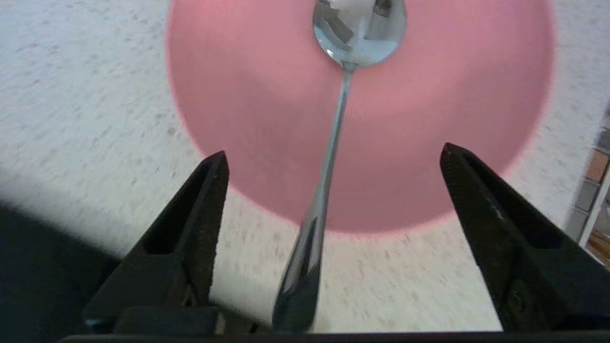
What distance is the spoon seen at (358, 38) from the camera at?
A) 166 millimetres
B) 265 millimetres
A)
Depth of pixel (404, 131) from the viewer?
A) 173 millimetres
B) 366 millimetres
A)
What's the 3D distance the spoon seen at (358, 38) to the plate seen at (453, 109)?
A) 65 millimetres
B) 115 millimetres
A)
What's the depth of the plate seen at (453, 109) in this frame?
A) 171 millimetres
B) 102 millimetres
A)
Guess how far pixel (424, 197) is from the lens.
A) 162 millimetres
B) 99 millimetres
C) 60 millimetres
A)
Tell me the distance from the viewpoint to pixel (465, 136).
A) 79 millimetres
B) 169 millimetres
B)
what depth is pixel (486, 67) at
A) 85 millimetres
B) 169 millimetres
B)
